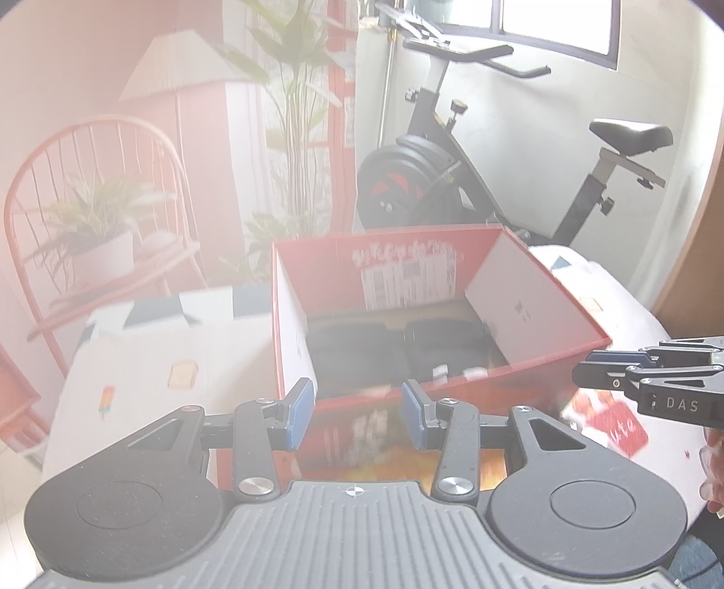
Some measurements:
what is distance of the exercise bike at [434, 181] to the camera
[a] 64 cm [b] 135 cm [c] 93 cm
c
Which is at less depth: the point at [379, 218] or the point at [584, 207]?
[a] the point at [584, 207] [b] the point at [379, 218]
a
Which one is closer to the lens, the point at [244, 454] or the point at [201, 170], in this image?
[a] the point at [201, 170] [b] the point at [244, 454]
b
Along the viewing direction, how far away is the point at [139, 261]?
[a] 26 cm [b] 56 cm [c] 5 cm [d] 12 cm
b
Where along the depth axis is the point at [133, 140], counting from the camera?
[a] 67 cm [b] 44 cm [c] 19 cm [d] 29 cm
b
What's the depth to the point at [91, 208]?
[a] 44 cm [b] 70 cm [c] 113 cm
a
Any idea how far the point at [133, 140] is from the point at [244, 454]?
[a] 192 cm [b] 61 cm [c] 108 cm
b
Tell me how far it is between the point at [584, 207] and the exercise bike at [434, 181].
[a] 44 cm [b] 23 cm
a
